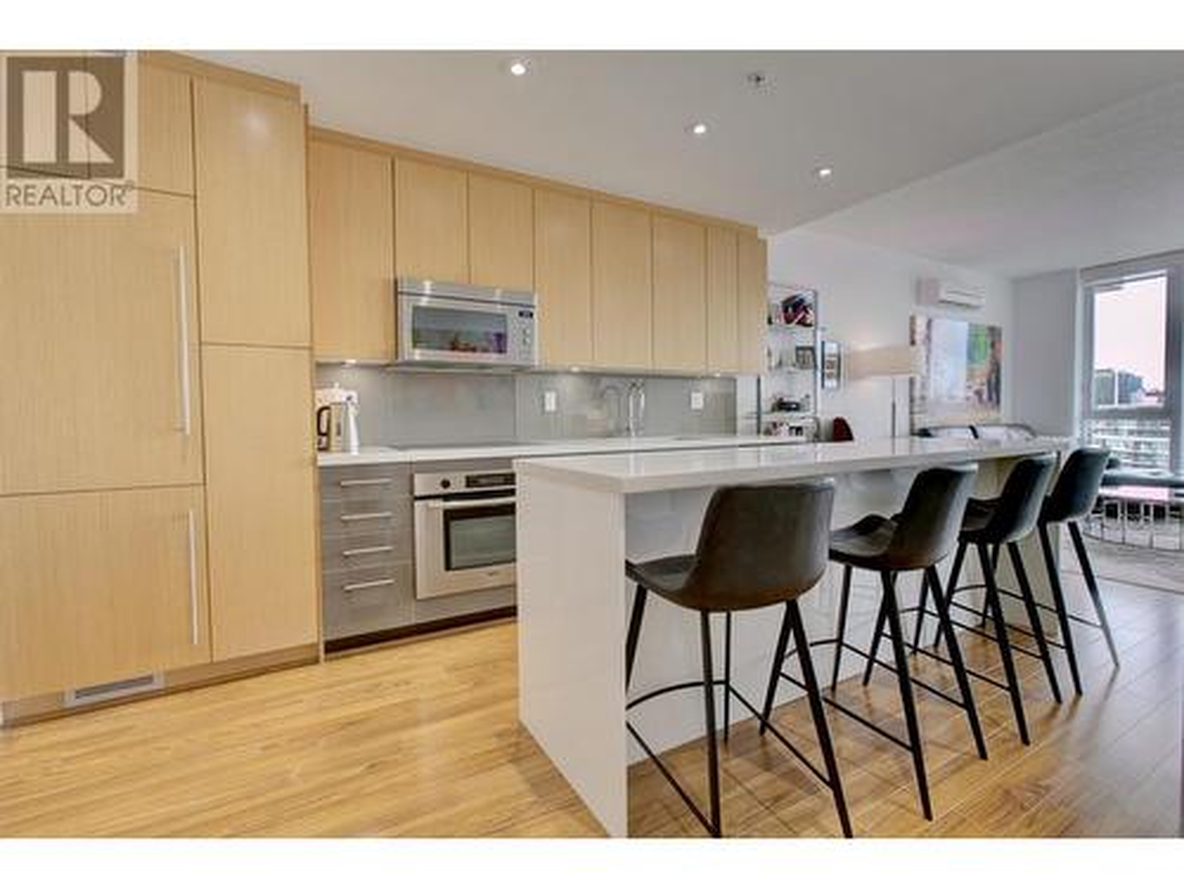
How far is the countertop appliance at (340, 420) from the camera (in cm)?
289.1
